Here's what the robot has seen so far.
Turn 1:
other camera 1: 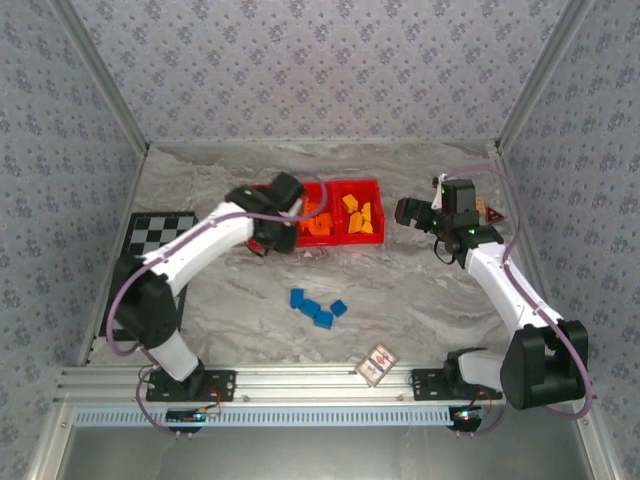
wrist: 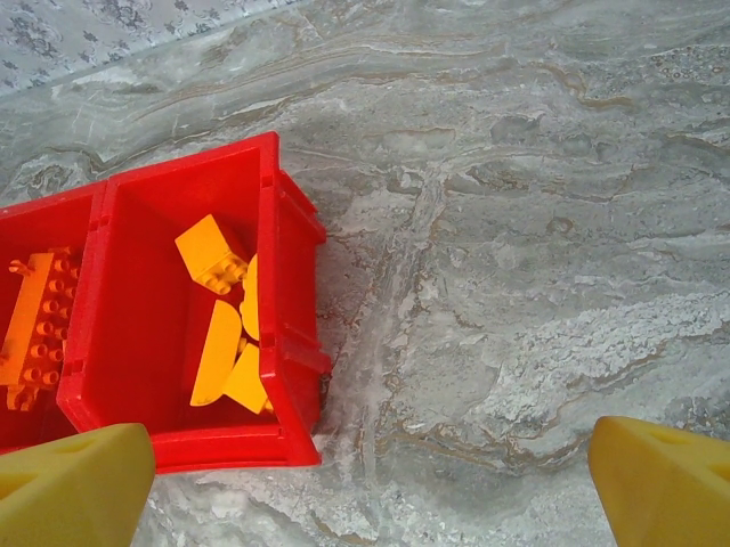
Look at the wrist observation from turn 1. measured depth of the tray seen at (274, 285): 219 mm
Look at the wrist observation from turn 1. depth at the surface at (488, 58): 324 mm
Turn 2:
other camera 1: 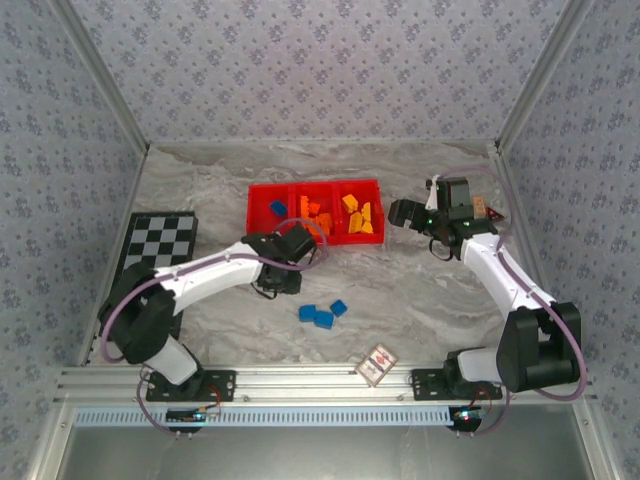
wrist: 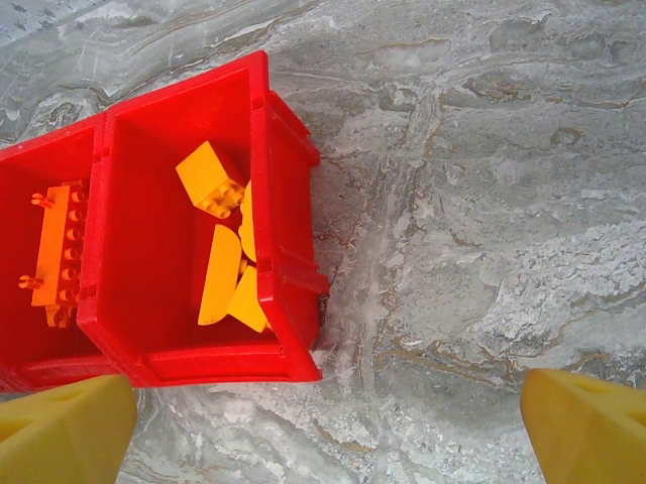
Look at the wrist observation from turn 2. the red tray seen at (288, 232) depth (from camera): 222 mm
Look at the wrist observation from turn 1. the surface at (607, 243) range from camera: 254 mm
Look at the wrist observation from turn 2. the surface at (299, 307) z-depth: 211 mm
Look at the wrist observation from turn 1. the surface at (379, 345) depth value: 273 mm
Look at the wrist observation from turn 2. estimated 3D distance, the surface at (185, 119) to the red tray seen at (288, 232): 109 mm
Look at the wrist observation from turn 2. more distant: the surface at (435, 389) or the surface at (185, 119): the surface at (185, 119)
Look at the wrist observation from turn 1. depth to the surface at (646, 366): 226 mm
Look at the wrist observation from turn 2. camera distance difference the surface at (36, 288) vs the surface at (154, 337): 41 mm
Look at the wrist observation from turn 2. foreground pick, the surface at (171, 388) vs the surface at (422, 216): the surface at (422, 216)
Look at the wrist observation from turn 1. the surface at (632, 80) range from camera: 284 mm
